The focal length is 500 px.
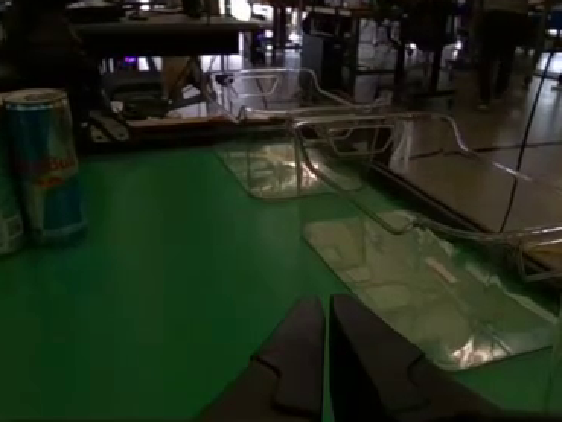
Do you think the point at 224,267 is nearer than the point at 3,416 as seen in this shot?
No

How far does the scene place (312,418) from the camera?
0.057m

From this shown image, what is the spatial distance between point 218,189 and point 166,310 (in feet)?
0.818

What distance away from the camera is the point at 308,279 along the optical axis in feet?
1.348

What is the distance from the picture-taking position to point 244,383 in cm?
6.5

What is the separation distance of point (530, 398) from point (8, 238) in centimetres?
42.6

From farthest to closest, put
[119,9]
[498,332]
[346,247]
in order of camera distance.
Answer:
1. [119,9]
2. [346,247]
3. [498,332]

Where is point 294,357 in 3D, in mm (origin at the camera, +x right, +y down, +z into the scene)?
(2, 22, 73)

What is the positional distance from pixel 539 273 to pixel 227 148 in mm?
465

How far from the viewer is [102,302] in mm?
371

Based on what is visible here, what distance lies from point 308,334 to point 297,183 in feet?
1.688

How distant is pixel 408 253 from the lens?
45.8 cm

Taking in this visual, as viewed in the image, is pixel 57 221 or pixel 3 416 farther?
pixel 57 221

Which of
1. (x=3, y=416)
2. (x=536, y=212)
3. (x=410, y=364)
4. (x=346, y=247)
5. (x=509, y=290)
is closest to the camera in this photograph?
(x=410, y=364)

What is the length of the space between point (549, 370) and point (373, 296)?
12.9 centimetres

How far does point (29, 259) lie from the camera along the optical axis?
1.394 ft

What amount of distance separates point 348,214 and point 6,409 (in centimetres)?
36.9

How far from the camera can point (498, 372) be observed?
31.6 cm

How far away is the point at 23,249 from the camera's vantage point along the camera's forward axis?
1.456ft

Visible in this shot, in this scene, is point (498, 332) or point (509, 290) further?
point (509, 290)

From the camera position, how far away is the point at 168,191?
58.4 centimetres

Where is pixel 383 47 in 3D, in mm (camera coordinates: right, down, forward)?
(909, -1457, 4494)

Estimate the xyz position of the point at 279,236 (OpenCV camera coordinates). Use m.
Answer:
(-0.002, 0.026, 0.483)
